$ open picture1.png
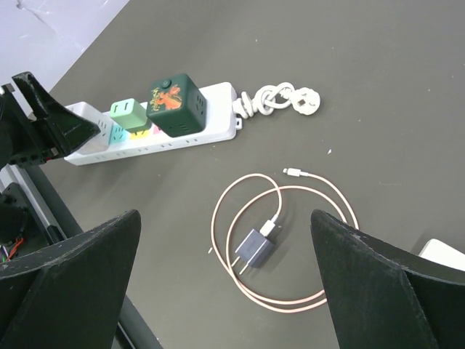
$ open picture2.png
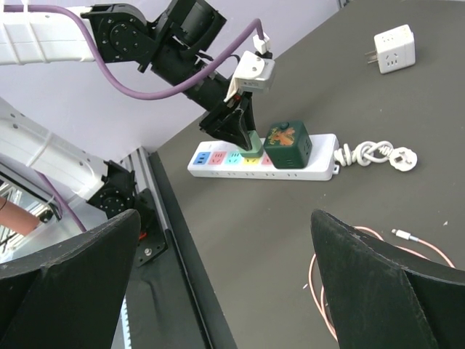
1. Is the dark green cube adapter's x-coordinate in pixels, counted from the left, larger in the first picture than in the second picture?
no
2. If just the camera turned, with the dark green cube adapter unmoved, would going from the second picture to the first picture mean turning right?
yes
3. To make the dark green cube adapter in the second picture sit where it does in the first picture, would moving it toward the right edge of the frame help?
no
